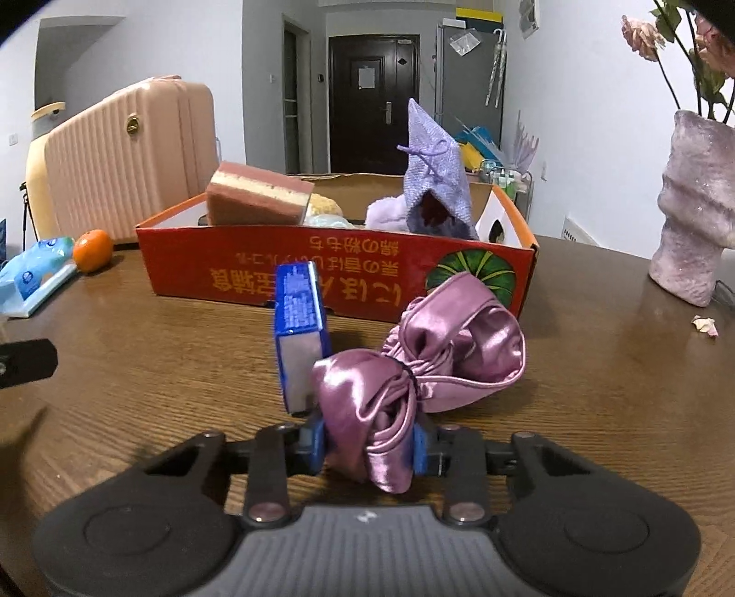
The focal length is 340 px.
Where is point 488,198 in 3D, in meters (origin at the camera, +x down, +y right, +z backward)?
(-0.163, 0.146, -0.377)

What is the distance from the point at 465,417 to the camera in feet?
0.57

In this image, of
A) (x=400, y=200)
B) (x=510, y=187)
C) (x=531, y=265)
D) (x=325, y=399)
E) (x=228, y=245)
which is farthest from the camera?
(x=510, y=187)

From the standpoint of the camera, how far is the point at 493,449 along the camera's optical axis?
0.09 metres

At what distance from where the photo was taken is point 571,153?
1072 millimetres

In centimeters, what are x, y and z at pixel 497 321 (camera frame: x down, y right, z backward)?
(-0.5, 6.0, -15.0)

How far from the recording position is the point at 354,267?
225 mm

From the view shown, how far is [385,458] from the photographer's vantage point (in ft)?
0.36

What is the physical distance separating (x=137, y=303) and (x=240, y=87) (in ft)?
8.55

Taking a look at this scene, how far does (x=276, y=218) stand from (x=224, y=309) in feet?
0.32

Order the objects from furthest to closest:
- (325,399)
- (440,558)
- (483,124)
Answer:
(483,124)
(325,399)
(440,558)

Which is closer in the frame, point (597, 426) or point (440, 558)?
point (440, 558)

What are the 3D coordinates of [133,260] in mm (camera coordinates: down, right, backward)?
(-96, -315, -373)

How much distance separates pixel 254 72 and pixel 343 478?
3.06 metres

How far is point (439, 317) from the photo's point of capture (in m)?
0.14

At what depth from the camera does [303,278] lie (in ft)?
0.61

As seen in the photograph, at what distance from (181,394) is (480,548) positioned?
194 mm

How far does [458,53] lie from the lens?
196.9 cm

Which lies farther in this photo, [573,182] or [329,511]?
[573,182]

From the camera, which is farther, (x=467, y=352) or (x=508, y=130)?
(x=508, y=130)

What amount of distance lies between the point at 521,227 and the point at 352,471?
0.21 m

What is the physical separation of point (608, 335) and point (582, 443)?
13.1cm

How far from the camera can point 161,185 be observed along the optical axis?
1.148 feet
